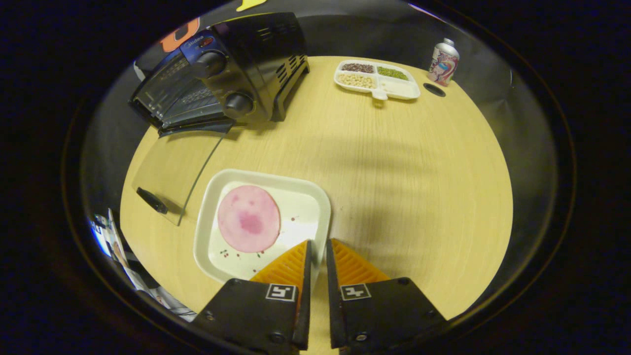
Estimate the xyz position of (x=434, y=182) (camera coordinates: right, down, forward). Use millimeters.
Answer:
(137, 1, 148)

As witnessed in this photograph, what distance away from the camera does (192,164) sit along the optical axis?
0.201 metres

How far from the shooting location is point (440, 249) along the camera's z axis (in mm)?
117

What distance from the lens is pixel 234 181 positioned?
17.8 centimetres

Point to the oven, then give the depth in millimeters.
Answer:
(231, 79), 112 millimeters

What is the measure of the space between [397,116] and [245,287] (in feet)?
0.864

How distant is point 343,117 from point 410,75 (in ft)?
0.715

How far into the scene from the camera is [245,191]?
0.170 meters

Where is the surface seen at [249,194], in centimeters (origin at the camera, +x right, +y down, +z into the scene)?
(-7.8, 1.7, 16.8)

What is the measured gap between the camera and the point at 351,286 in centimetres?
6.5

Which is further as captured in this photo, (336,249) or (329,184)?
(329,184)

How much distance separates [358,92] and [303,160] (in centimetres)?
16.7

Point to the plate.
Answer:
[209,202]

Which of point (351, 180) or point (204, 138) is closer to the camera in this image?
point (351, 180)

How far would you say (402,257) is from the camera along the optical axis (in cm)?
12.4

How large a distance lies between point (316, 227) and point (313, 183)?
4.9 centimetres

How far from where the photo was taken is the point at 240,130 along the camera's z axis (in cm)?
21.5

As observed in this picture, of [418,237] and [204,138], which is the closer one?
[418,237]

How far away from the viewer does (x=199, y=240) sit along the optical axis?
0.142m
